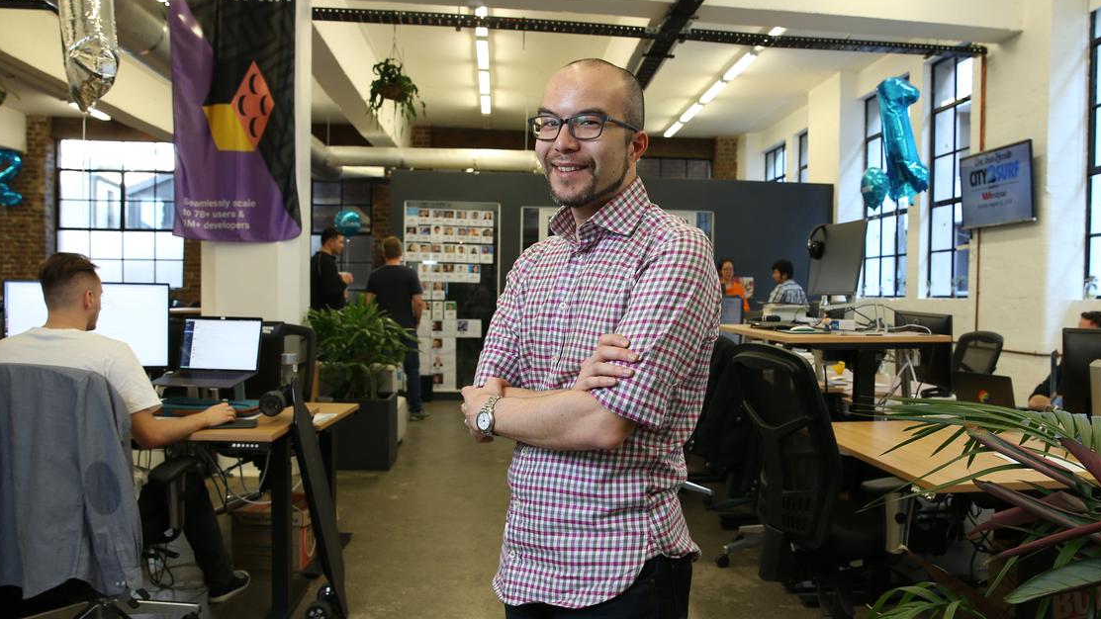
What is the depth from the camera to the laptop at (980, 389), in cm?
316.6
